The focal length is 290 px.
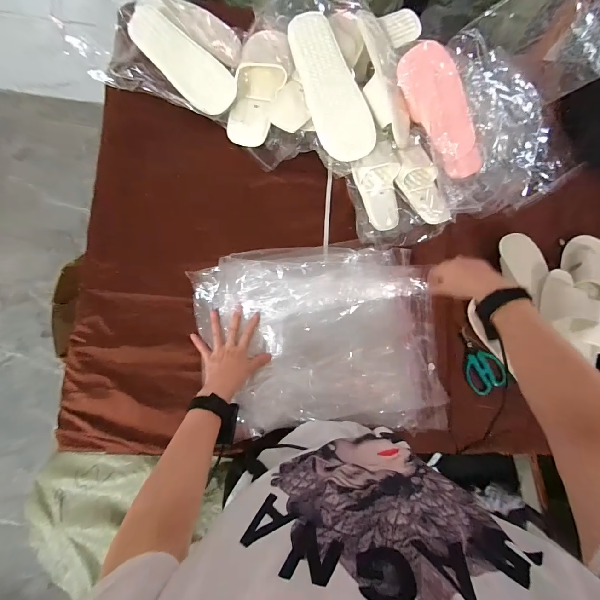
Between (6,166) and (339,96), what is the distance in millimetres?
1752

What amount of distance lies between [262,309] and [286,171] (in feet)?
1.043

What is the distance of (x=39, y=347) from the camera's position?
4.203ft

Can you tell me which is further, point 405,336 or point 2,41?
point 2,41

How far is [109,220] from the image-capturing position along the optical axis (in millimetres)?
604

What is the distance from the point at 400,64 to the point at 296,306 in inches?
21.04

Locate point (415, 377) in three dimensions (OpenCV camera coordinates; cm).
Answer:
(22.2, 15.0, 55.6)

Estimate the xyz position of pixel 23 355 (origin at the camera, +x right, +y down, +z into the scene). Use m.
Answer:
(-1.193, 0.239, 1.247)

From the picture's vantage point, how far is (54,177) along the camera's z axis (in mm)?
1545

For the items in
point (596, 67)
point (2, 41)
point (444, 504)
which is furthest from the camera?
point (2, 41)

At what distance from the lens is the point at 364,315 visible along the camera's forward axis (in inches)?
23.09

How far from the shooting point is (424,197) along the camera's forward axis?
2.114 feet

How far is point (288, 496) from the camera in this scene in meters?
0.265

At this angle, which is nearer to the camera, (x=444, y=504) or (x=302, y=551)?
(x=302, y=551)

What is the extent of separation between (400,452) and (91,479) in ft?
2.799

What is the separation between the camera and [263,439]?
0.509 m

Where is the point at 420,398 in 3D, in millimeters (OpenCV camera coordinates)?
(224, 183, 537)

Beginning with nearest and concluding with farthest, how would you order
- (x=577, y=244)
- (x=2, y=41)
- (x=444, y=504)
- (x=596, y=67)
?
(x=444, y=504), (x=596, y=67), (x=577, y=244), (x=2, y=41)

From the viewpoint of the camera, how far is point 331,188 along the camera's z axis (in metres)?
0.644

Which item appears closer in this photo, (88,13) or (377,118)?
(377,118)

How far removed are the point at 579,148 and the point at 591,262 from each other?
1.222 feet

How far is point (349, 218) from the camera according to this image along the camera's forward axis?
0.646m

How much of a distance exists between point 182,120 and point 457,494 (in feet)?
2.560
